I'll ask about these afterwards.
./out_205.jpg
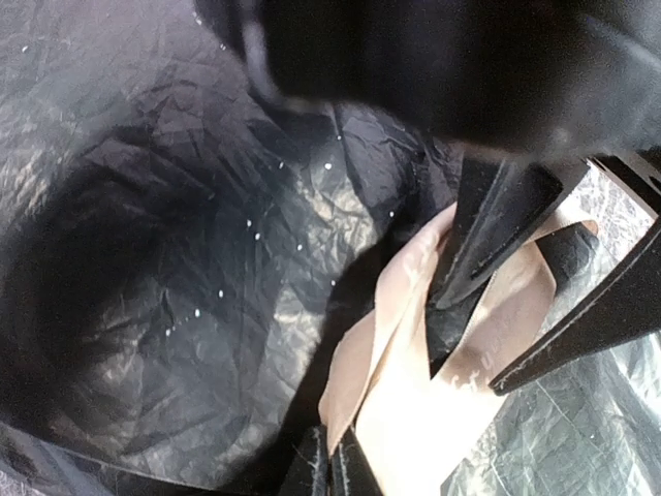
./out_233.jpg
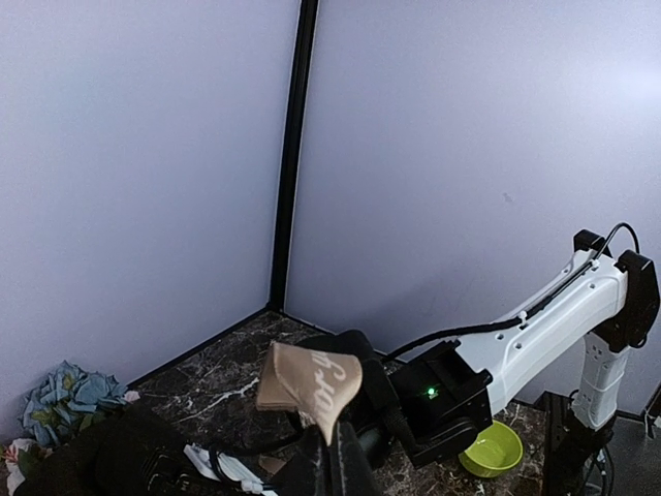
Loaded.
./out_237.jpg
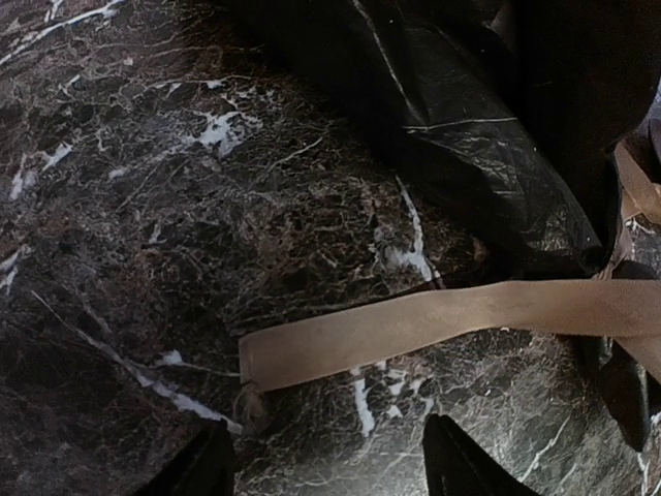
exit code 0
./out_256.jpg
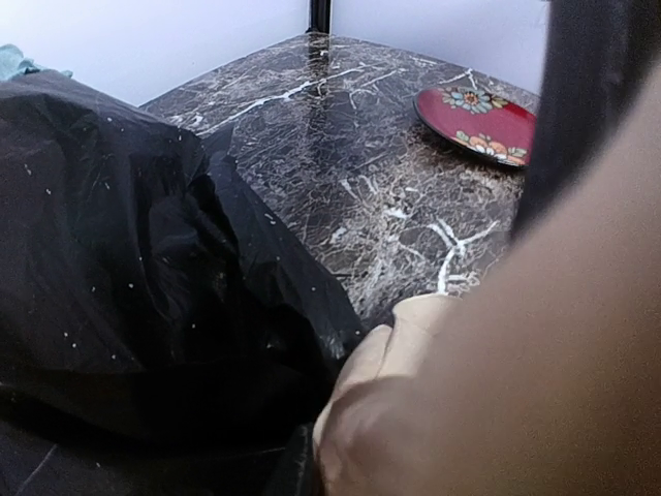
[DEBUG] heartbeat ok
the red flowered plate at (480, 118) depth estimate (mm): 335
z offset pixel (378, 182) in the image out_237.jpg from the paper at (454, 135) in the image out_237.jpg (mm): 61
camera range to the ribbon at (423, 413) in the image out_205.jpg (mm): 102
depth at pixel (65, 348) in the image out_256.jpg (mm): 88
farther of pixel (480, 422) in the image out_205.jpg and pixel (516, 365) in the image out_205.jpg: pixel (480, 422) in the image out_205.jpg
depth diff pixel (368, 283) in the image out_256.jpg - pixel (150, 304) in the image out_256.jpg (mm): 83
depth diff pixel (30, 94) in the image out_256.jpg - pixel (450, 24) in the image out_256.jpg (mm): -371
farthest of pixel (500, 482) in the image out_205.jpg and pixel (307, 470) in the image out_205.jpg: pixel (500, 482) in the image out_205.jpg
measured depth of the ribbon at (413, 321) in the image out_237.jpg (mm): 159
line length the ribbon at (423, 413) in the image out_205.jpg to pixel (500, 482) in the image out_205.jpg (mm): 61
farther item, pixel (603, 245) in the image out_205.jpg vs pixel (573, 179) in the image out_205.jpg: pixel (603, 245) in the image out_205.jpg
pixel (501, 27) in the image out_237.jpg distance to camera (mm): 107
